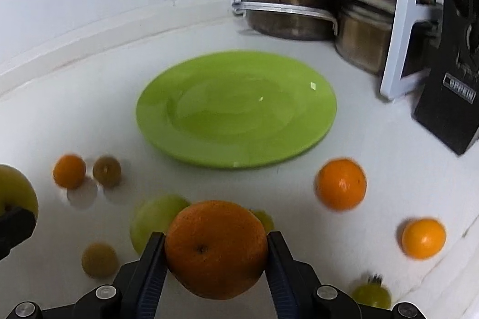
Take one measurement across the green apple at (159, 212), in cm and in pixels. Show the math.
Physical size ≈ 4.4 cm
Endpoints: (130, 238), (180, 195)
Apparent size = √((180 - 130)² + (238 - 195)²) = 66 px
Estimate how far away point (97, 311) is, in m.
0.07
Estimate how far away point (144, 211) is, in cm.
17.4
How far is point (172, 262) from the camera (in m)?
0.10
